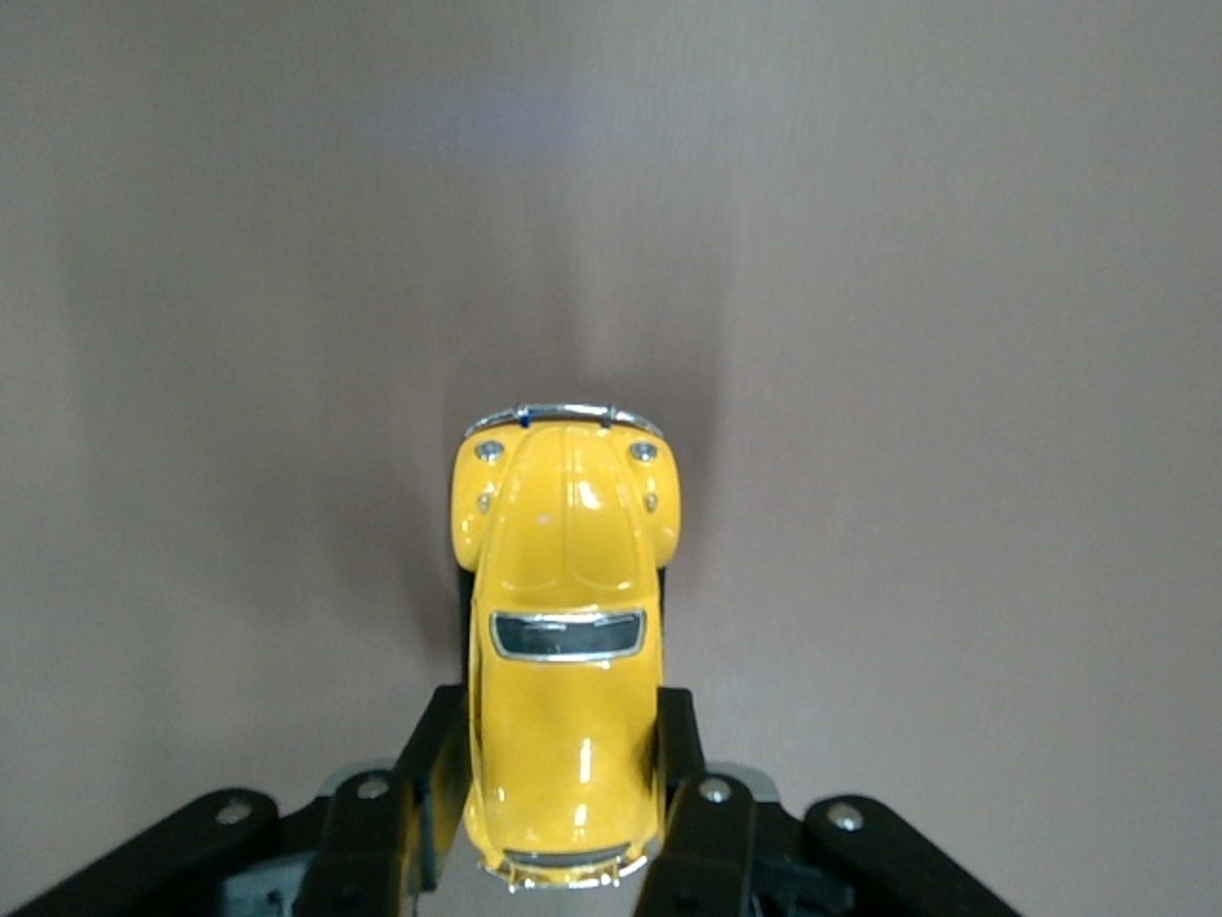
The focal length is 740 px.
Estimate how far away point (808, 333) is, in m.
0.166
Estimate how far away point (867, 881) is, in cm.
9.6
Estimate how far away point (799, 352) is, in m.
0.167
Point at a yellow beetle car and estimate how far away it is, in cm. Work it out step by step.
Pixel: (566, 488)
Edge pixels: (468, 646), (661, 646)
Apparent size = 661 - 468 = 193 px
Real size: about 3.9 cm
Depth = focal length * real size / apparent size = 740 * 3.9 / 193 = 15.0 cm
